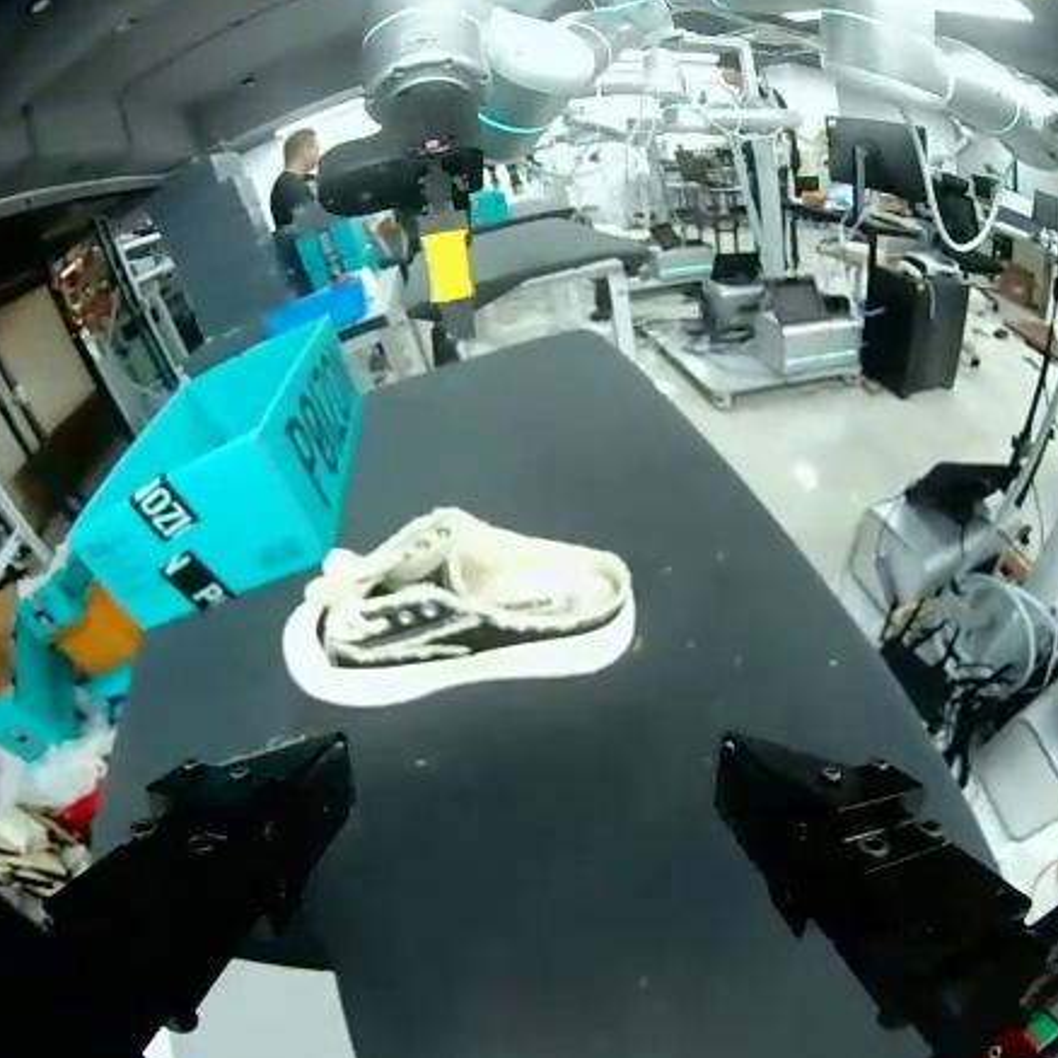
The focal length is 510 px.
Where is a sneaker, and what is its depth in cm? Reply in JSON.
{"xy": [460, 600], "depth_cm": 29.0}
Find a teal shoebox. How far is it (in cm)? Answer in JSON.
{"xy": [218, 503], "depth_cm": 40.7}
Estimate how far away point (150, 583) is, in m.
0.441
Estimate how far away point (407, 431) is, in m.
0.640
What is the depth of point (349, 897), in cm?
25.4
